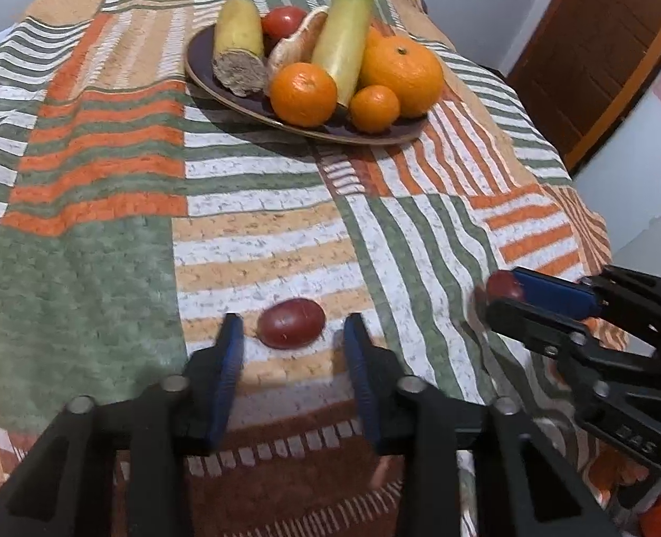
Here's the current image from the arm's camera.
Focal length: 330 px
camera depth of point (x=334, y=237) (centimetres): 16
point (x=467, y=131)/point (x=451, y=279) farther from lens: point (x=467, y=131)
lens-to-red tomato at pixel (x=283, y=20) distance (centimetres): 20
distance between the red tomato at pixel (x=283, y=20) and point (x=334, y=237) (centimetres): 18
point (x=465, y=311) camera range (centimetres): 16
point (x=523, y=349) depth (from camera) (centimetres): 16
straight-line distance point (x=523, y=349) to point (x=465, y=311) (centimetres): 5
